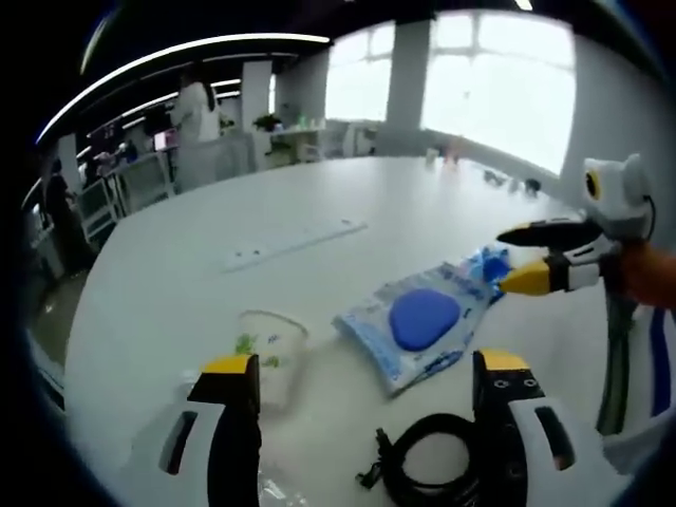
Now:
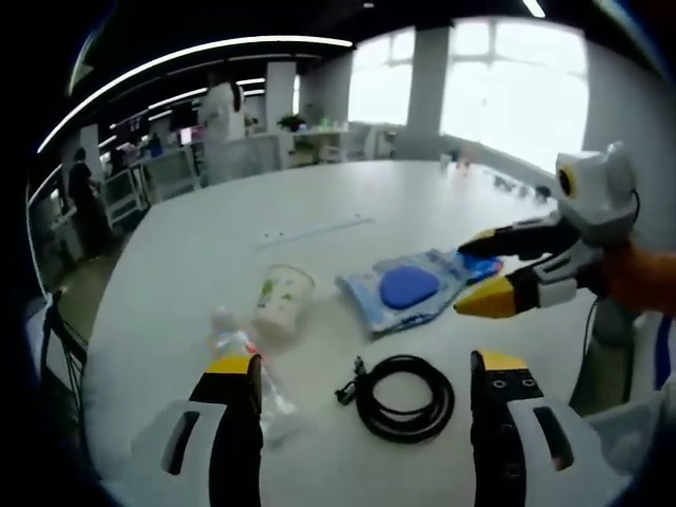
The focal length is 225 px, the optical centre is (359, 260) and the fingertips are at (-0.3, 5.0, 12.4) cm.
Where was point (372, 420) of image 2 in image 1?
[404, 498]
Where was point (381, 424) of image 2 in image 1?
[415, 501]
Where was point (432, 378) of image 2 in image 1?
[466, 434]
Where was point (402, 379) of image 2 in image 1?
[433, 443]
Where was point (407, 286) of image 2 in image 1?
[423, 318]
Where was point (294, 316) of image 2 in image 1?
[285, 386]
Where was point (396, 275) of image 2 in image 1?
[408, 302]
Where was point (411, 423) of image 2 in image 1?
[450, 493]
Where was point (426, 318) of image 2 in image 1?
[451, 359]
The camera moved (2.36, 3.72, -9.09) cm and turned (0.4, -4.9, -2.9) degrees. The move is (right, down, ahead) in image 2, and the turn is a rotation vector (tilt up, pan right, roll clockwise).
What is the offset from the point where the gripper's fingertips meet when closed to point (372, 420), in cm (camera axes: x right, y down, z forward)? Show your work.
Same point in image 1: (404, 498)
Lens distortion: too large to triangulate
Estimated depth: about 18.8 cm
Right of the camera: about 1.4 cm
Down from the camera: about 16.4 cm
Offset = (right, down, depth) - fingertips = (1.4, 16.4, 18.8) - (-0.3, 5.0, 12.4) = (1.7, 11.4, 6.4) cm
If I closed now, would that point be between the fingertips? no
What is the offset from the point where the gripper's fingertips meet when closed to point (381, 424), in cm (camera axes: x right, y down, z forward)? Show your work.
Same point in image 1: (415, 501)
Lens distortion: too large to triangulate
Estimated depth: about 18.4 cm
Right of the camera: about 2.2 cm
Down from the camera: about 16.6 cm
Offset = (right, down, depth) - fingertips = (2.2, 16.6, 18.4) - (-0.3, 5.0, 12.4) = (2.5, 11.6, 6.0) cm
If I closed now, would that point be between the fingertips? no
